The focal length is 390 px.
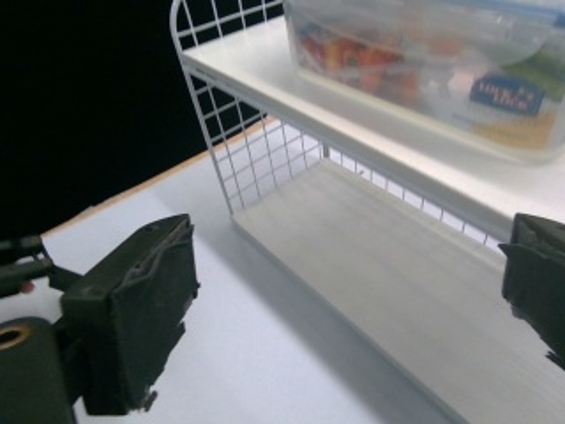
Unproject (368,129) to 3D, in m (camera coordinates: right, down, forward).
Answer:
(0.047, -0.044, 0.204)

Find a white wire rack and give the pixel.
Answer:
(235, 151)

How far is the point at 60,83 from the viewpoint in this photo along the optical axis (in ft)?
3.51

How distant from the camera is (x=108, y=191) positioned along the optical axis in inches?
49.18

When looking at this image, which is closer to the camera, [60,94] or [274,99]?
[274,99]

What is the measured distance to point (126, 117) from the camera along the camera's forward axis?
1186 millimetres

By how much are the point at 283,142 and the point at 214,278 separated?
24.3cm

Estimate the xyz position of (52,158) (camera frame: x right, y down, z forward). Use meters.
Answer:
(-0.648, -0.153, 1.144)

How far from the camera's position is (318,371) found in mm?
318

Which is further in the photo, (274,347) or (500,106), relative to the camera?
(274,347)

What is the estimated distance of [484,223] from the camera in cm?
15.6

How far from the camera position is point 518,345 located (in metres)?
0.29

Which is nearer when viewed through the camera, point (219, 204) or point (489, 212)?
point (489, 212)

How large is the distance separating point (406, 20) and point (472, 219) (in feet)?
0.31

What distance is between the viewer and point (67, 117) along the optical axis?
111.7cm

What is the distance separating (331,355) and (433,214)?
188 mm

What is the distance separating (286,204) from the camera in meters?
0.45

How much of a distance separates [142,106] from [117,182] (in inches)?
9.88
